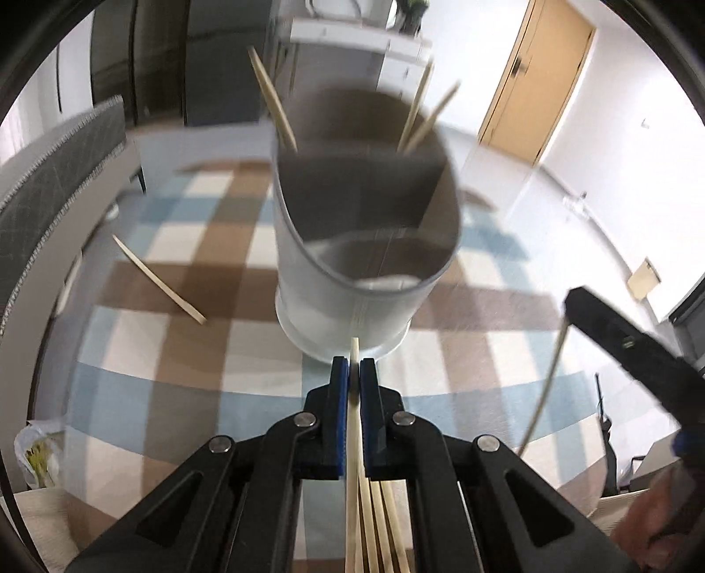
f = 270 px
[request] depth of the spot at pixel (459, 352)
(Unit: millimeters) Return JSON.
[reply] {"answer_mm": 251}
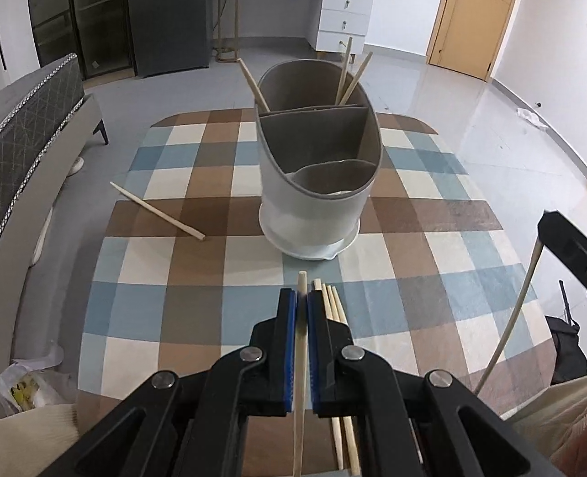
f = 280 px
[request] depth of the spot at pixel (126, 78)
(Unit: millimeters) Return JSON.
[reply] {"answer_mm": 1436}
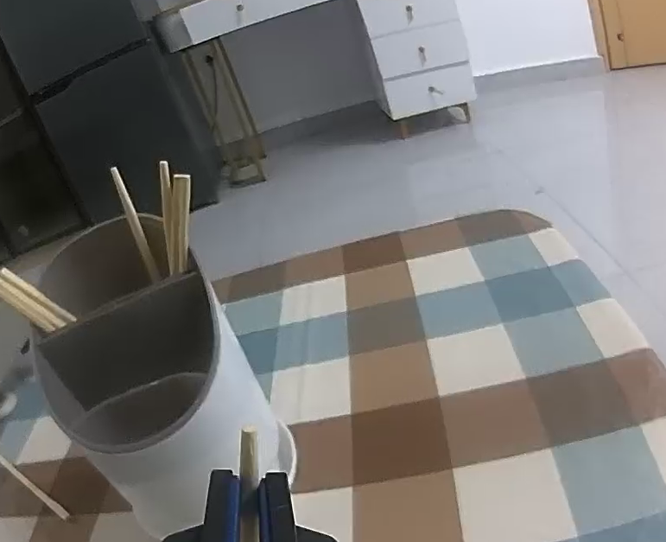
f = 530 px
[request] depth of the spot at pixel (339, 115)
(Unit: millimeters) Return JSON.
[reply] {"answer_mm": 2316}
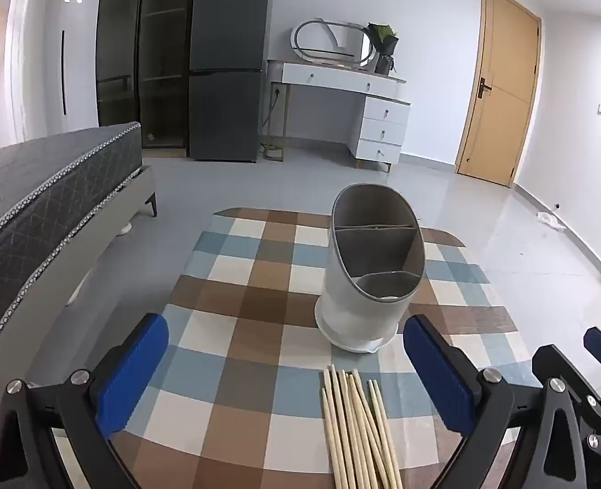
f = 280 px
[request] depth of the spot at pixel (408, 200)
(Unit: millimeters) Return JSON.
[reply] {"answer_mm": 1656}
